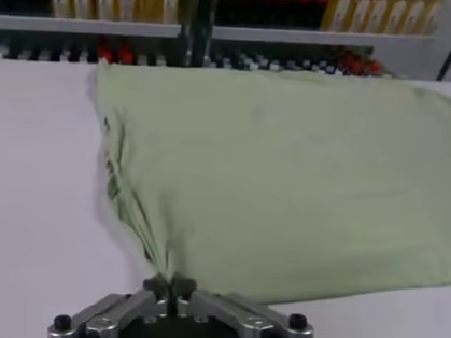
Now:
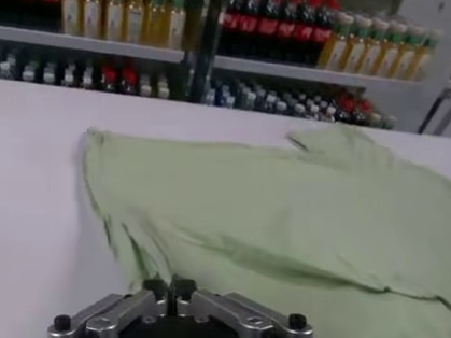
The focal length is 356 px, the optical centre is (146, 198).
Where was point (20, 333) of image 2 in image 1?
[27, 311]
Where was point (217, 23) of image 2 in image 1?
out of view
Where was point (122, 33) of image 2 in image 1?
[114, 11]
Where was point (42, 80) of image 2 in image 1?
hidden
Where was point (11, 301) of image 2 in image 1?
[15, 279]
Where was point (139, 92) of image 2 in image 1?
hidden
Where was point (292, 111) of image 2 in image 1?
hidden
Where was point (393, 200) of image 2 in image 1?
[421, 149]
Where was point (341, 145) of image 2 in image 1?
[358, 99]
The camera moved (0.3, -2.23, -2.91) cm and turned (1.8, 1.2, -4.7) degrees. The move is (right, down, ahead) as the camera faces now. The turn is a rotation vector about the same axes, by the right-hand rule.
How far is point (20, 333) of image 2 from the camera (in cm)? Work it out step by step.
Same point in image 1: (27, 311)
Lens distortion: small
With the camera's turn undone = (27, 311) rotated by (-1.8, -1.2, 4.7) degrees = (8, 314)
Parallax in y = 314 - 333 = -19 px
Pixels from centre = 314 - 198 = 116 px
Depth = (focal length × move down - pixels from centre × move ahead) / parallax = (356 × (-2.23) - 116 × (-2.91)) / (-19) = (-793.88 - (-337.56)) / (-19) = -456.32 / (-19) = 24.0 cm
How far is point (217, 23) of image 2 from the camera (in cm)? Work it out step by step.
Same point in image 1: out of view, so can't triangulate
Depth ≈ 113.3 cm
